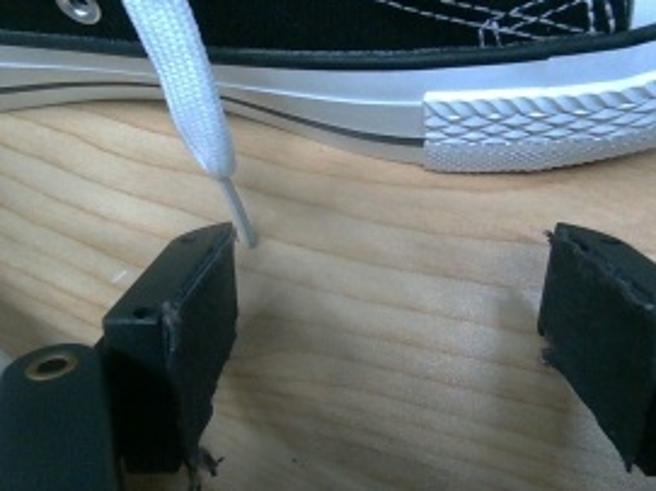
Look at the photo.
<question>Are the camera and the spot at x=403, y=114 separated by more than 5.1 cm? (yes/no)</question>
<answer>Yes</answer>
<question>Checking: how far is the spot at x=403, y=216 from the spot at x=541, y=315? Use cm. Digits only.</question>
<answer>4</answer>
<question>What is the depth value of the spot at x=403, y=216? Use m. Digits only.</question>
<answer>0.12</answer>
